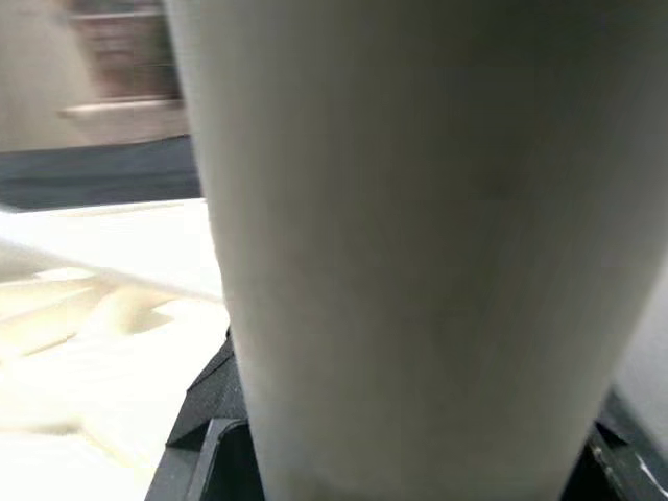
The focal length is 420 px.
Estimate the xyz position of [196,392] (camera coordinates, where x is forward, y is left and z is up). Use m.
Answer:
(0.068, 0.022, -0.024)

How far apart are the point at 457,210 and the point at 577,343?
0.026 meters

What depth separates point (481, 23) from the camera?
0.036m

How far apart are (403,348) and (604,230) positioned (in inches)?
1.03

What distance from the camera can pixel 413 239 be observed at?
1.78 inches

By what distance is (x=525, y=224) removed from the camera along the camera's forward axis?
0.044 meters

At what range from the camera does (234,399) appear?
0.067 m

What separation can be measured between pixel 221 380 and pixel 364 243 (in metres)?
0.039

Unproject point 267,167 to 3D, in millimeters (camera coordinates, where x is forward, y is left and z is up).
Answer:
(46, 7, 9)

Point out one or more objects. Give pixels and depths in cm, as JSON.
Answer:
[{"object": "leg", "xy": [419, 239], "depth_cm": 4.5}]

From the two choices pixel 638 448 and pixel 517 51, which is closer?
pixel 517 51

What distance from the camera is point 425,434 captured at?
0.057m

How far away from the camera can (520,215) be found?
0.044 meters

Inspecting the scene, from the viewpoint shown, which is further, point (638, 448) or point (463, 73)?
point (638, 448)

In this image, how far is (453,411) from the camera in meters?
0.055

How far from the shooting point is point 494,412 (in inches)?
2.19

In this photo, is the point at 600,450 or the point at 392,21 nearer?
the point at 392,21

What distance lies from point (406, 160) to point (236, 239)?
0.078 feet
